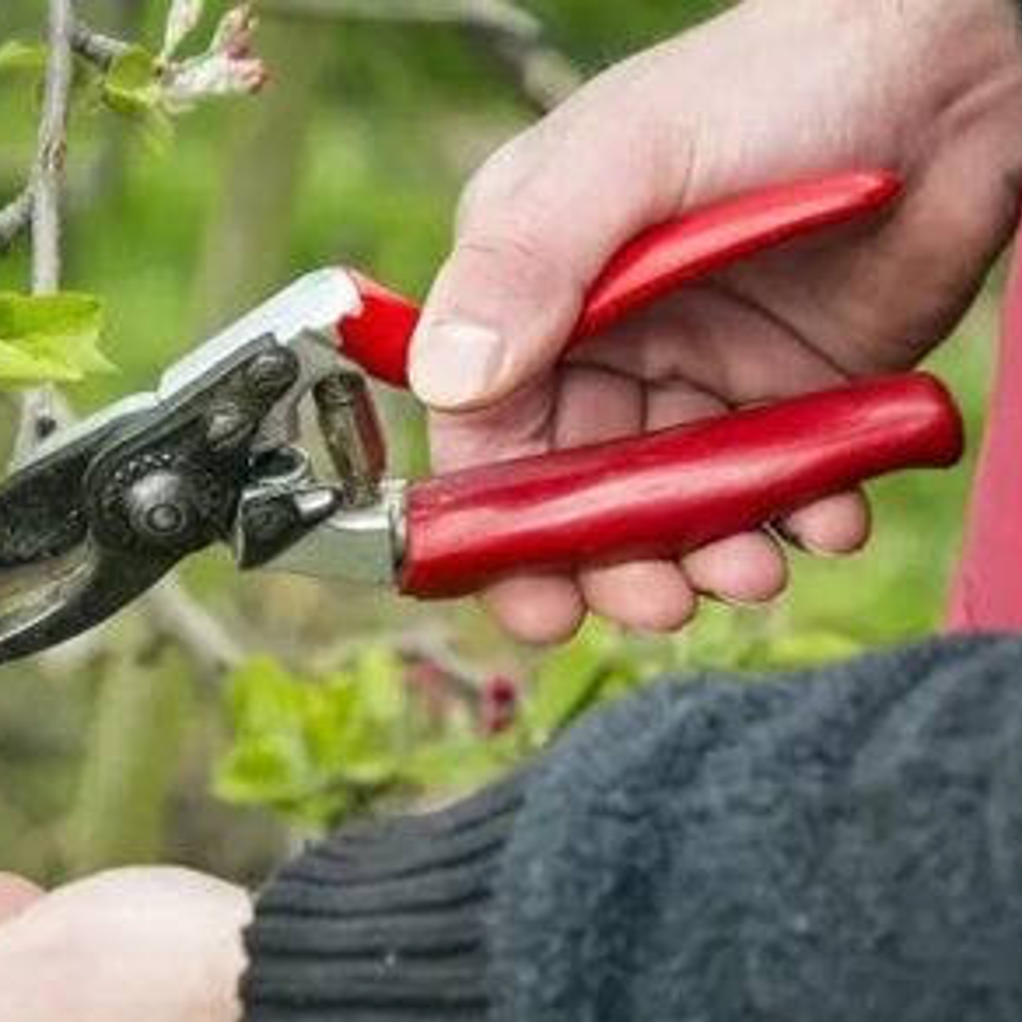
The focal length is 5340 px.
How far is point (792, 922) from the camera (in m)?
0.866
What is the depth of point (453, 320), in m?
1.054
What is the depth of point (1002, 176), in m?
1.142
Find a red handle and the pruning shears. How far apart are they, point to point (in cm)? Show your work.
Red handle: at (645, 264), depth ≈ 108.0 cm
Pruning shears: at (390, 519), depth ≈ 107.9 cm
Difference across the image ≈ 7.3 cm
Depth difference = 108.0 - 107.9 = 0.1 cm
Distance = sqrt(difference across the image^2 + depth difference^2) = sqrt(7.3^2 + 0.1^2) = 7.3 cm
